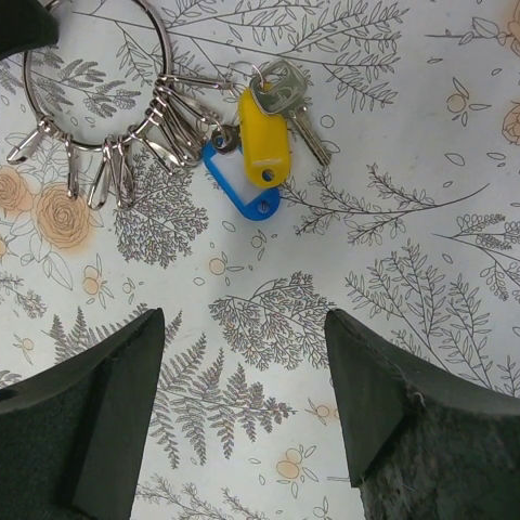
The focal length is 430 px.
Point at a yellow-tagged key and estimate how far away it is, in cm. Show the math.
Location: (263, 132)
Edge pixels: (240, 140), (287, 135)
Apparent size = sqrt((287 - 240)^2 + (140 - 135)^2) = 47 px
True size ≈ 2.2 cm
Depth = focal length * true size / apparent size = 430 * 2.2 / 47 = 20.1 cm
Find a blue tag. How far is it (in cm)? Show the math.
Location: (257, 203)
Edge pixels: (206, 144), (272, 214)
Apparent size = sqrt((272 - 206)^2 + (214 - 144)^2) = 96 px
True size ≈ 4.9 cm
Depth = focal length * true size / apparent size = 430 * 4.9 / 96 = 21.9 cm
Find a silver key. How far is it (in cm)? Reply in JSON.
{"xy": [281, 96], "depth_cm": 19.8}
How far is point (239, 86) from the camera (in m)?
0.205
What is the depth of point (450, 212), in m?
0.190
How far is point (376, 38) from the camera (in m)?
0.185
